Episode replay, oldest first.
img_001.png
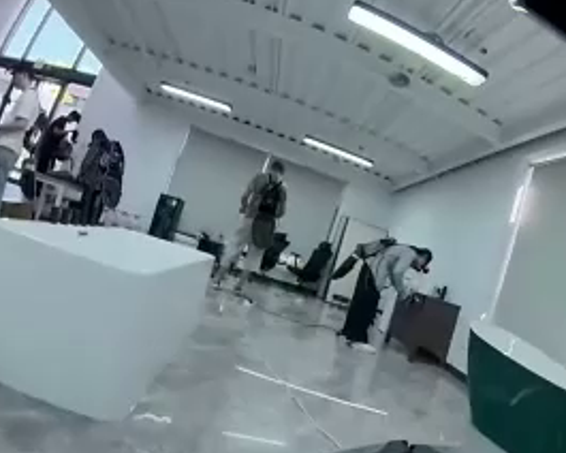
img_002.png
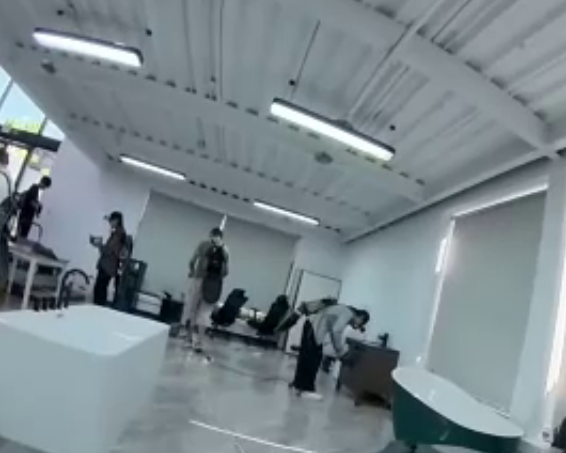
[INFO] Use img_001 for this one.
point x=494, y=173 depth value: 11.1 ft.
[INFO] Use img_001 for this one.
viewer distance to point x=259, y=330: 9.7 ft.
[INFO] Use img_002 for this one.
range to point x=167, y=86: 12.3 ft.
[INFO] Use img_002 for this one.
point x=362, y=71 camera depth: 8.4 ft.
